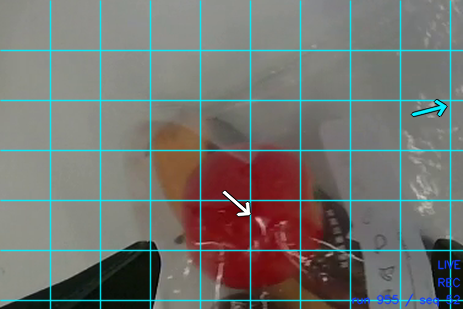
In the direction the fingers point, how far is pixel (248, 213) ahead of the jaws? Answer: About 60mm.
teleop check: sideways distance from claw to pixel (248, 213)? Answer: Left 22mm.
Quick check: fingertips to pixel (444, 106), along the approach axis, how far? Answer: About 160mm.
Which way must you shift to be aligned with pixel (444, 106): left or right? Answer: Right.
